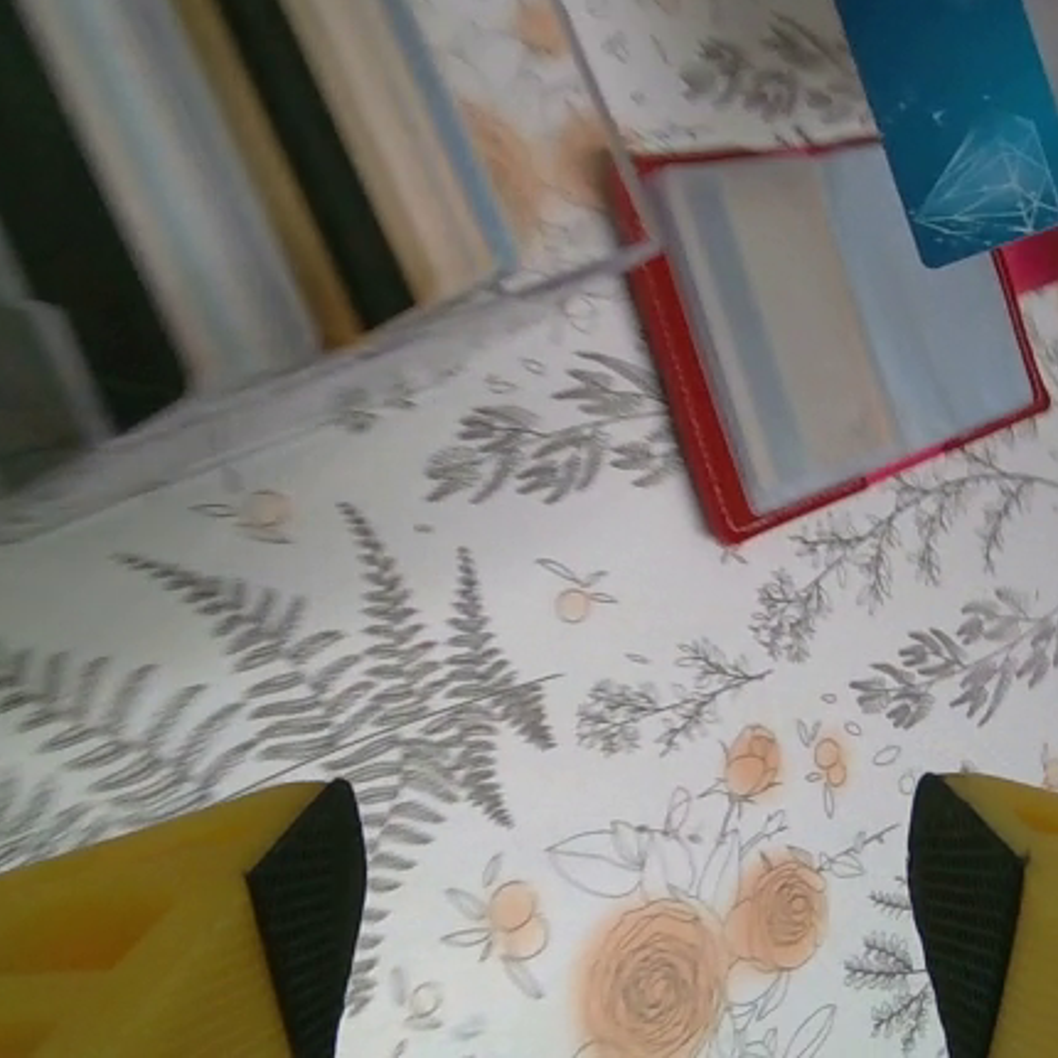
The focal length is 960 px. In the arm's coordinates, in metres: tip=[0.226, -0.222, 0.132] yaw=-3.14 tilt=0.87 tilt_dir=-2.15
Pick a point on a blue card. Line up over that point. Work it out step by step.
Blue card: at (980, 62)
Spot straight below the gripper: (313, 766)
Gap right in the picture: about 0.112 m
Gap up in the picture: about 0.149 m
Picture right, in the arm's axes = (cos(yaw), sin(yaw)) = (cos(-3.14), sin(-3.14)) = (-1.000, -0.002)
Picture up, in the arm's axes = (-sin(yaw), cos(yaw)) = (0.002, -1.000)
Move = gap right * picture right + gap up * picture up = 0.112 * (-1.000, -0.002) + 0.149 * (0.002, -1.000) = (-0.112, -0.149) m
Target = tip + move = (0.226, -0.222) + (-0.112, -0.149) = (0.114, -0.371) m
Length of the move = sqrt((-0.112)^2 + (-0.149)^2) = 0.186 m
Lined up before moving (within 0.02 m)? 0.186 >= 0.02, so no
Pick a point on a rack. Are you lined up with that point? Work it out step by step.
Rack: at (195, 200)
Spot straight below the gripper: (313, 766)
Gap right in the picture: about -0.039 m
Gap up in the picture: about 0.085 m
Picture right, in the arm's axes = (cos(yaw), sin(yaw)) = (cos(-3.14), sin(-3.14)) = (-1.000, -0.002)
Picture up, in the arm's axes = (-sin(yaw), cos(yaw)) = (0.002, -1.000)
Move = gap right * picture right + gap up * picture up = -0.039 * (-1.000, -0.002) + 0.085 * (0.002, -1.000) = (0.039, -0.085) m
Target = tip + move = (0.226, -0.222) + (0.039, -0.085) = (0.265, -0.307) m
Length of the move = sqrt(0.039^2 + (-0.085)^2) = 0.094 m
Lined up (within 0.02 m)? 0.094 >= 0.02, so no
